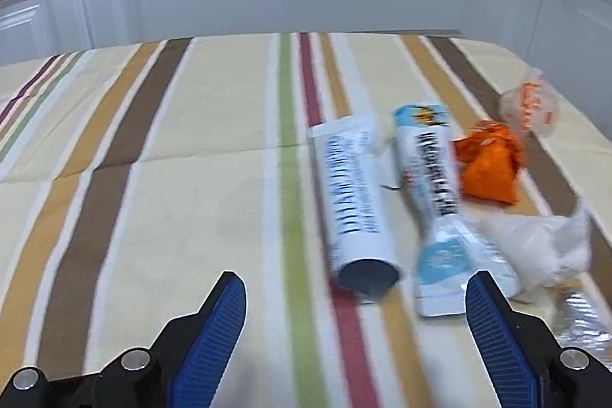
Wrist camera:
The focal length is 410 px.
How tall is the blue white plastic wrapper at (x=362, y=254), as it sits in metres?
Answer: Its top is 0.032 meters up.
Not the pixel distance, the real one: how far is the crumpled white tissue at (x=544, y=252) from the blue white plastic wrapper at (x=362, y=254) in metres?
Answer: 0.081 meters
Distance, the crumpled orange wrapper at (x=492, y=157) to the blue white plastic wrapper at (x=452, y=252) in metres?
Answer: 0.064 meters
